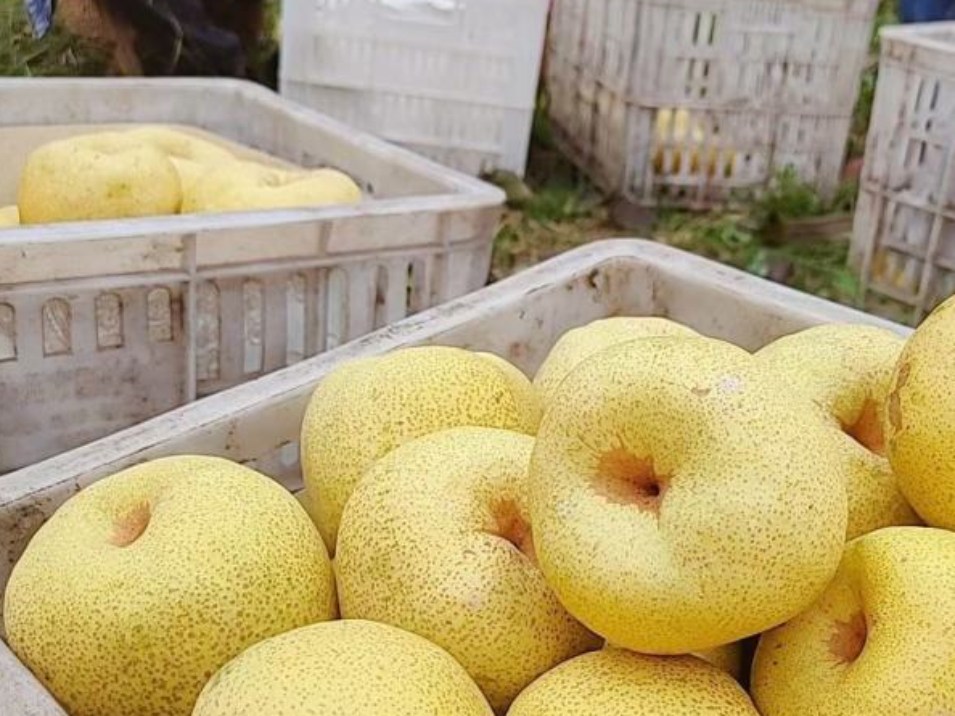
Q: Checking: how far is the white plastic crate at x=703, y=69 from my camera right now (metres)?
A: About 3.25 m from the camera.
